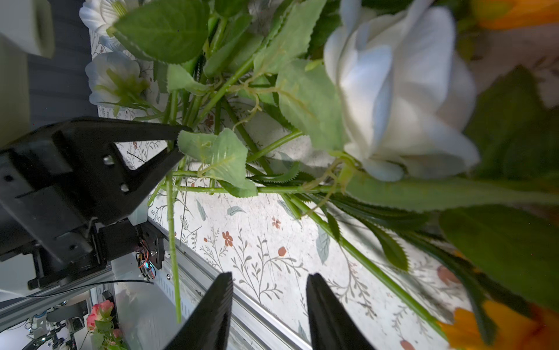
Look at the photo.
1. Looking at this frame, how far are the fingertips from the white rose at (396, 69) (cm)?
It's 9.6 cm.
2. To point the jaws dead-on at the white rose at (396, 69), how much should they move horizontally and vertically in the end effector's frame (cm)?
Go 4.0 cm to the right and 8.7 cm up.
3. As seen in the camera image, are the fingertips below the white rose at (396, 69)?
Yes.
